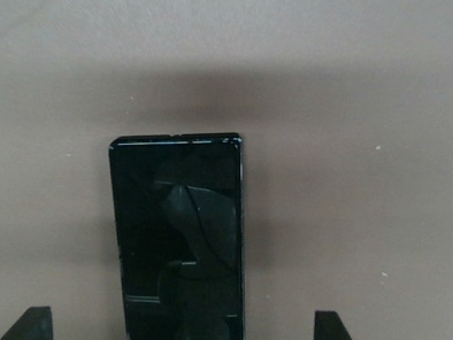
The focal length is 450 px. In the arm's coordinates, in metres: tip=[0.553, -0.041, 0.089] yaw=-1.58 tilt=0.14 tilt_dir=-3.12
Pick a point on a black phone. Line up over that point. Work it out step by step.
Black phone: pixel (176, 185)
Spot straight below the gripper: (194, 228)
Error right in the image ≈ -0.009 m
Error up in the image ≈ 0.026 m
Image right, in the arm's axes = (cos(yaw), sin(yaw)) = (cos(-1.58), sin(-1.58)) = (-0.009, -1.000)
Image up, in the arm's axes = (-sin(yaw), cos(yaw)) = (1.000, -0.009)
Move = error right * image right + error up * image up = -0.009 * (-0.009, -1.000) + 0.026 * (1.000, -0.009) = (0.026, 0.009) m
Goal = tip + move = (0.553, -0.041) + (0.026, 0.009) = (0.579, -0.032) m
Distance to move = sqrt(0.026^2 + 0.009^2) = 0.028 m
Lined up to begin with (within 0.02 m)? 0.028 >= 0.02, so no
